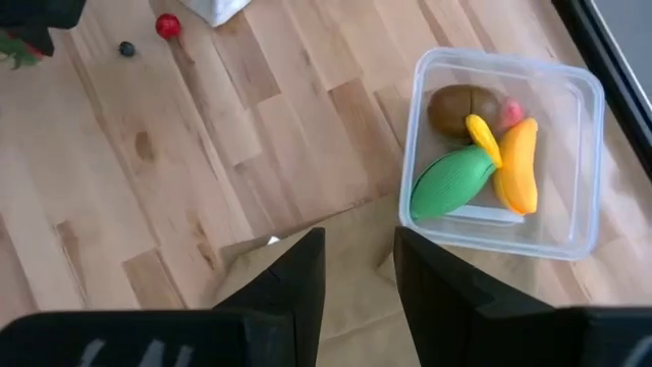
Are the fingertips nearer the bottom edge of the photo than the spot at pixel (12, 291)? No
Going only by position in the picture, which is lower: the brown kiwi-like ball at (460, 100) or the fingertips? The fingertips
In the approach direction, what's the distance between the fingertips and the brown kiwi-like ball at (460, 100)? Roughly 21.9 centimetres
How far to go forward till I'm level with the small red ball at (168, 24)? Roughly 27.9 centimetres
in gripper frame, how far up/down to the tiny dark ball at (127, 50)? Up: 6.6 centimetres
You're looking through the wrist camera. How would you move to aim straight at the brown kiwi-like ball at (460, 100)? Right: 10.8 centimetres, up: 2.0 centimetres
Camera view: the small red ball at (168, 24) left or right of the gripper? Left
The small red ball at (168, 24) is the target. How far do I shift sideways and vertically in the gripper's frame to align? Left: 18.0 centimetres, up: 9.0 centimetres
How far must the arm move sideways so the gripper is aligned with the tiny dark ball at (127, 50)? Left: 22.7 centimetres
